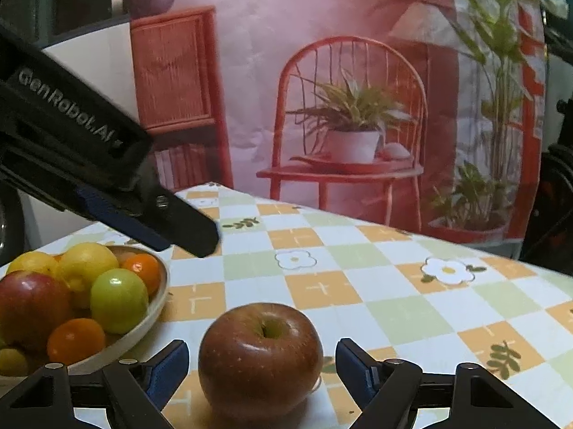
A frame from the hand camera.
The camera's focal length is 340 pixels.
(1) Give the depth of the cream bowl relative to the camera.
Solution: approximately 0.211 m
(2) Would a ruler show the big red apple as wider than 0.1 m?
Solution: no
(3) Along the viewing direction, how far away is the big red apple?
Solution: approximately 0.129 m
